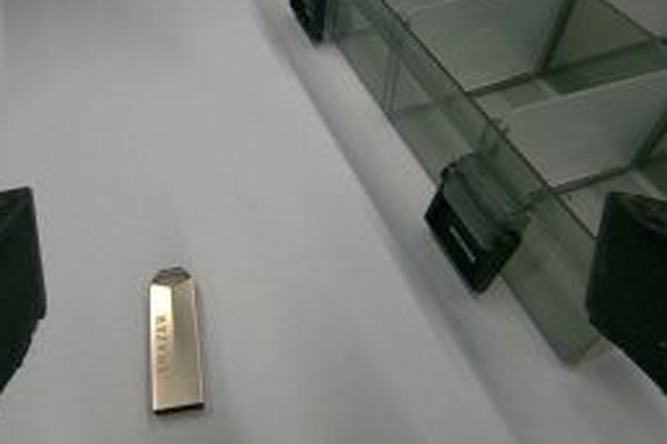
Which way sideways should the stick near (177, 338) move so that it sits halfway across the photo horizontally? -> Right.
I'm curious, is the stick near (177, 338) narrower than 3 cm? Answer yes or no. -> Yes.
